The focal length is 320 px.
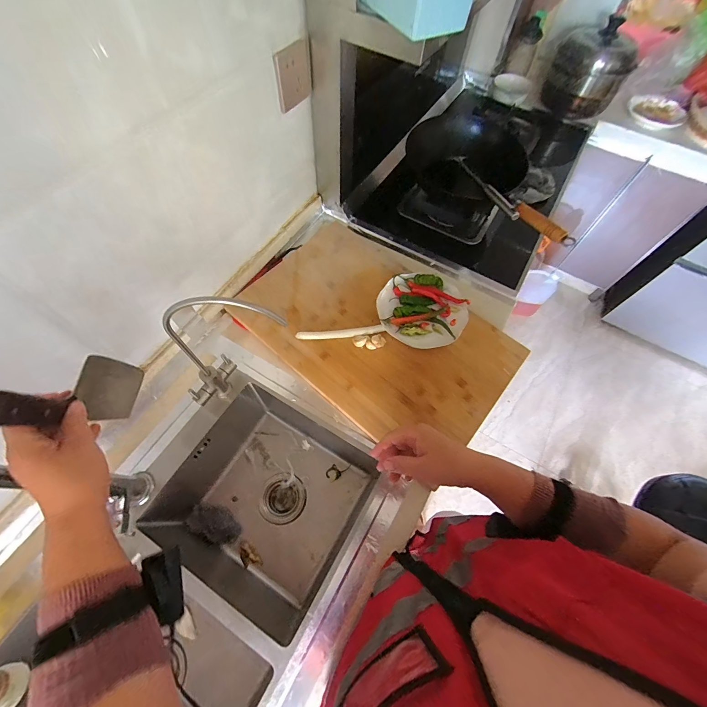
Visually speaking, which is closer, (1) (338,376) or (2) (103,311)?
(2) (103,311)

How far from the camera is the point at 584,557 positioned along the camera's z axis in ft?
0.843

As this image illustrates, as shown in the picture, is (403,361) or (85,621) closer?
(85,621)

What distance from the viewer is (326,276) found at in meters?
0.773

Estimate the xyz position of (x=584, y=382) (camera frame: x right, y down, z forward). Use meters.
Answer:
(1.066, 0.136, 1.485)

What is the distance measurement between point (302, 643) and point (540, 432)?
1.276m

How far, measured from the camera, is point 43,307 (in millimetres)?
433

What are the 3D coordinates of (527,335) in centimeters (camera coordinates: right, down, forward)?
(89.0, -9.0, 164.2)

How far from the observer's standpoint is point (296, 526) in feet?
2.411

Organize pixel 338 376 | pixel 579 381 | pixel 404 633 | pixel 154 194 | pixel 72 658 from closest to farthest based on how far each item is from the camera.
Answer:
1. pixel 72 658
2. pixel 404 633
3. pixel 154 194
4. pixel 338 376
5. pixel 579 381

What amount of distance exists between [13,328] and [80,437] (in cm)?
20.2

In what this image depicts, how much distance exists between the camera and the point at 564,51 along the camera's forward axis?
3.392ft

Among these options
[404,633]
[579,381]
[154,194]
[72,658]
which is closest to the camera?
[72,658]

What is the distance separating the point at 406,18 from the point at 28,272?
2.061 ft

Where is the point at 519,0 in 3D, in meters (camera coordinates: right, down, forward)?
(0.514, -1.091, 0.992)

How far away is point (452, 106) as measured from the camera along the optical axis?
1.179 metres

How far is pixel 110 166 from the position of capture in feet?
1.384

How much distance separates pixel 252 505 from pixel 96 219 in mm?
628

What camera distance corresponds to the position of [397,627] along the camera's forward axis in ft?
1.063

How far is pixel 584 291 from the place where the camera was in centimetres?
163.1

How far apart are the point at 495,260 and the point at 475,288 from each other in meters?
0.687

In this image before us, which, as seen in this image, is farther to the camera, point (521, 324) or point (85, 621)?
point (521, 324)

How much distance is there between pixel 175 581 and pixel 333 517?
0.444 meters
